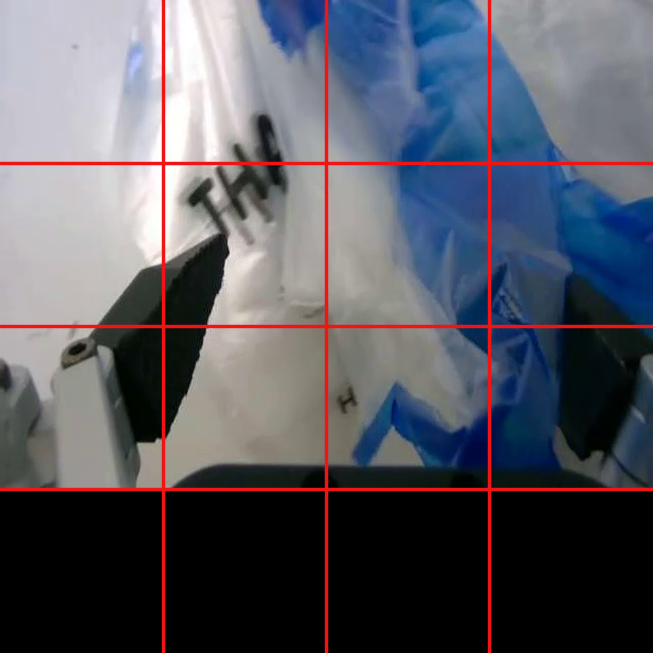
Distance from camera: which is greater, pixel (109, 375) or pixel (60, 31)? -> Pixel (60, 31).
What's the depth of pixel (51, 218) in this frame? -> 21.8 centimeters.
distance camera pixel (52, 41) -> 19.5 centimeters.
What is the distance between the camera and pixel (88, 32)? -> 20.0 centimeters.
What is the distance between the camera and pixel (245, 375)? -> 22.5 centimeters.
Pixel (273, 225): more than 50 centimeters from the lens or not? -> No.
